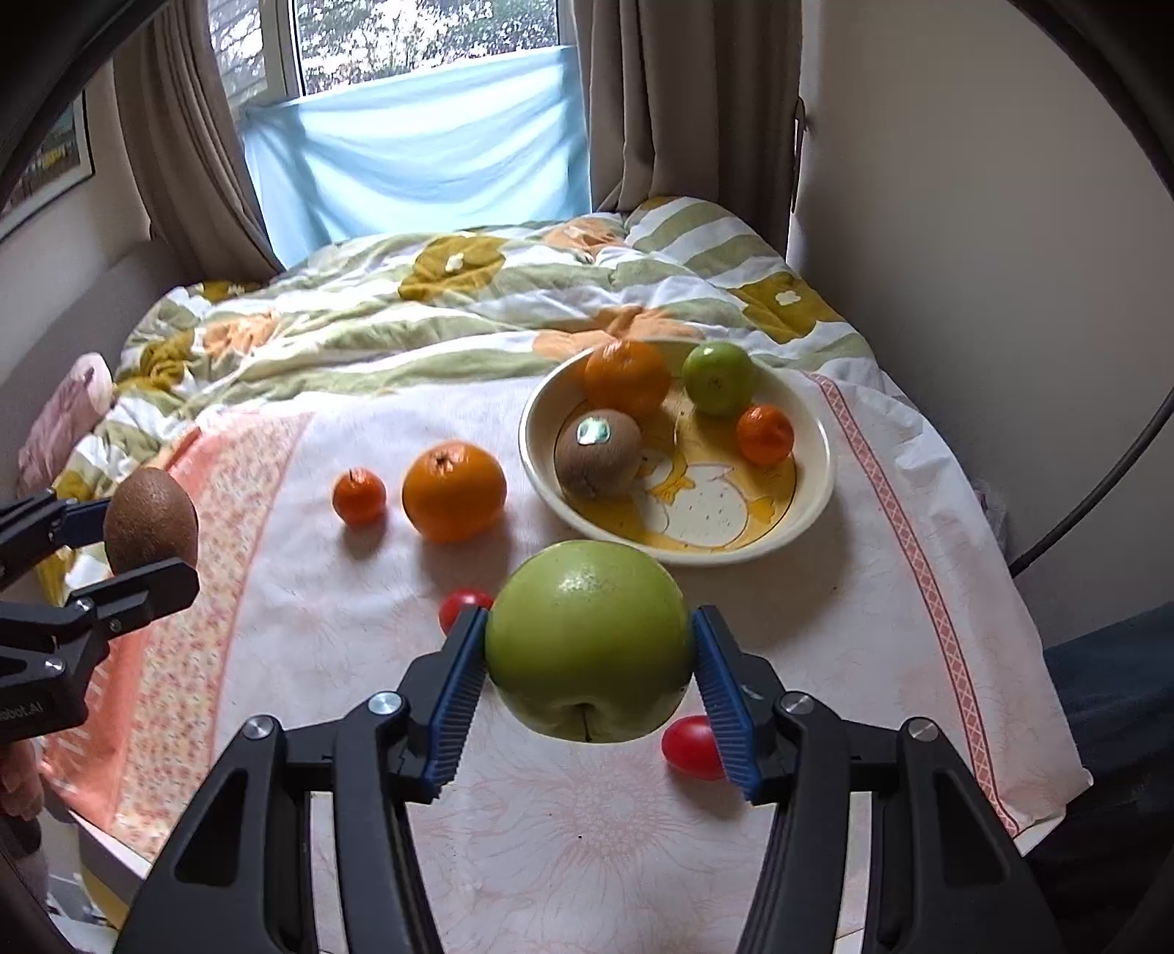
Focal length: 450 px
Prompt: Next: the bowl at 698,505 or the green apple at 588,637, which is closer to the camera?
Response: The green apple, by the look of it.

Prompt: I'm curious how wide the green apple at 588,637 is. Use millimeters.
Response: Probably around 49 mm.

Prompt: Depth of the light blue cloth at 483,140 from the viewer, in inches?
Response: Close to 40.9 in.

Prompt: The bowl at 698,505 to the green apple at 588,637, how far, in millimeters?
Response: I'd say 187 mm.

